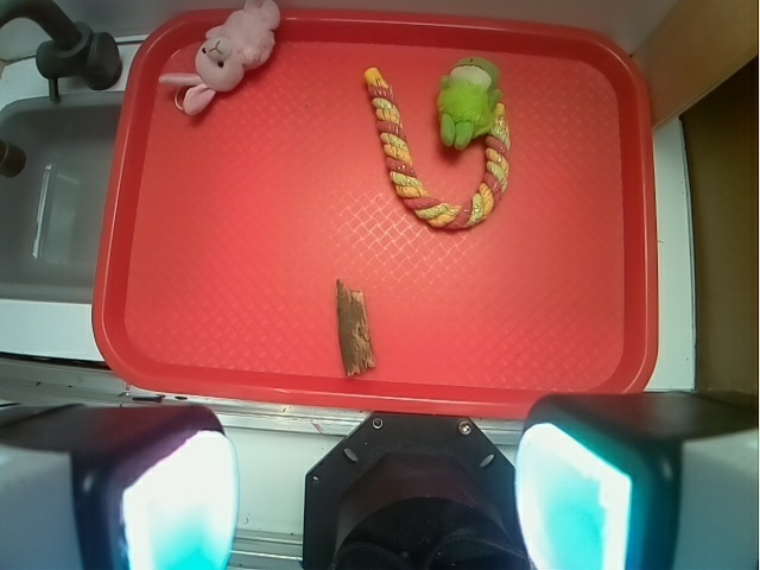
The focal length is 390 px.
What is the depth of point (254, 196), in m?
0.299
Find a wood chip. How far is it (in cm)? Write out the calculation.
Location: (355, 330)
Opposite edges: (346, 285), (360, 373)
Apparent size = sqrt((360 - 346)**2 + (373 - 285)**2) = 89 px
True size ~ 6.1 cm
Distance = focal length * true size / apparent size = 390 * 6.1 / 89 = 26.7 cm
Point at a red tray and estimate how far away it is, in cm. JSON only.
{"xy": [119, 215], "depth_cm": 29.1}
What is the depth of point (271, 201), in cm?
29.8
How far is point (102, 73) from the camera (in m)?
0.303
